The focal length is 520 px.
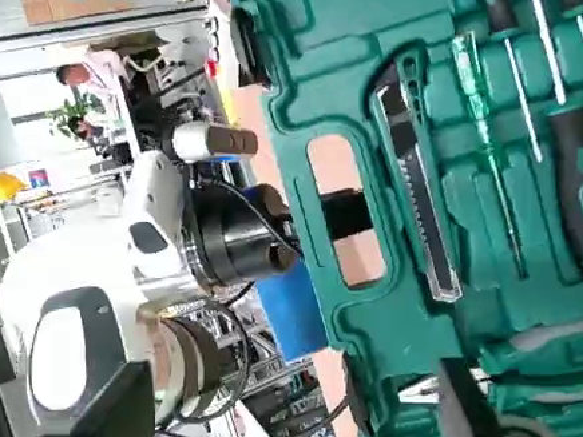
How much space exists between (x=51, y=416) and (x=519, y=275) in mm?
284

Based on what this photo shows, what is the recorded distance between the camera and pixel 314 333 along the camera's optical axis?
3.429 ft

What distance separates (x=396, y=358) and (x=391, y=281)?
50mm

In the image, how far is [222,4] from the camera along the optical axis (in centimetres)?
103.6

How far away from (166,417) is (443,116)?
0.868ft

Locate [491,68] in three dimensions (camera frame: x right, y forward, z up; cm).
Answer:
(11.5, 28.5, 8.6)

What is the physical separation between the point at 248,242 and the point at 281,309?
0.721m

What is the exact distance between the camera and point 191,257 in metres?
0.349

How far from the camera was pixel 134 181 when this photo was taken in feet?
1.111

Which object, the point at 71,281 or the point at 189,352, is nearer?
the point at 71,281

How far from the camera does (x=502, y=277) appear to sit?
12.01 inches

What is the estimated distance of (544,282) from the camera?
299mm

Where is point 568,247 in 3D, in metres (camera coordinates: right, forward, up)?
(0.162, 0.293, -0.017)

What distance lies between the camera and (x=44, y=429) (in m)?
0.306

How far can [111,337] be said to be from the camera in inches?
13.30

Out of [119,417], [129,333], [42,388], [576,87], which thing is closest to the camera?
[119,417]

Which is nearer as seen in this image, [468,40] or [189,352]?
[468,40]
